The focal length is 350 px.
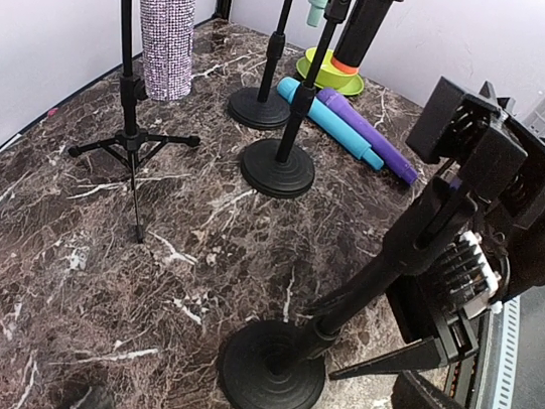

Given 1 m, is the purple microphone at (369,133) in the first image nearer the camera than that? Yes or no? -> yes
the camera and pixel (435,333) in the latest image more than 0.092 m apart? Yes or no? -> yes
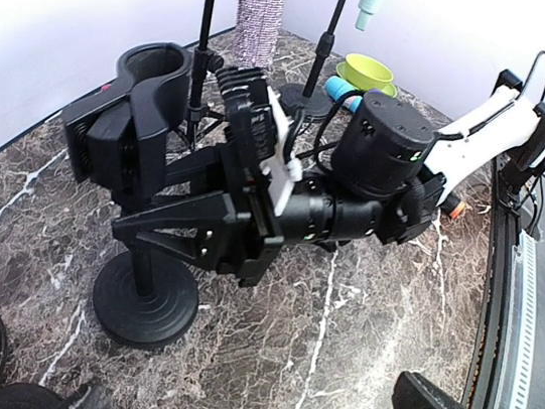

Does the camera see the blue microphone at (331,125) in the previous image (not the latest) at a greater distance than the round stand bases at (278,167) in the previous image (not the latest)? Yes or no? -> yes
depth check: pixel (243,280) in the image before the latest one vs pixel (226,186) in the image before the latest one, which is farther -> pixel (226,186) in the image before the latest one
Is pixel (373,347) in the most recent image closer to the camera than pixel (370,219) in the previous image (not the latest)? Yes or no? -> yes
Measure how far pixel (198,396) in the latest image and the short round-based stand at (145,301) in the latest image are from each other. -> 0.105 m
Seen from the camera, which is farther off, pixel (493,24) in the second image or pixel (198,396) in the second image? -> pixel (493,24) in the second image
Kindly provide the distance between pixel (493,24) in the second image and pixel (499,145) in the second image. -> 0.579 m
